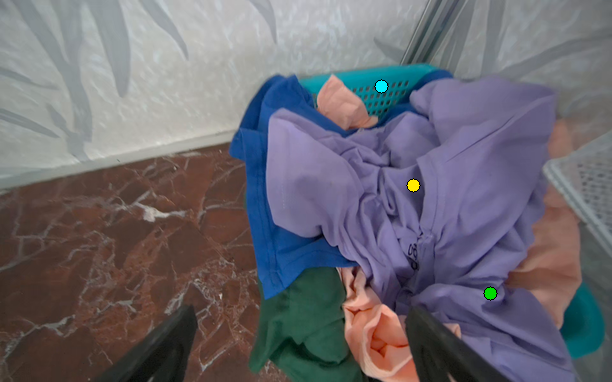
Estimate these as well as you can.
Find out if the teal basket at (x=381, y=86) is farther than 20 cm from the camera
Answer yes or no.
yes
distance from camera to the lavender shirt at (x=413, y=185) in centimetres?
23.6
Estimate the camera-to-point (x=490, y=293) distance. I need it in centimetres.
18.5
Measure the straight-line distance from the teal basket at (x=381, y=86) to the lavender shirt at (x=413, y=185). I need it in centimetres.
17.8
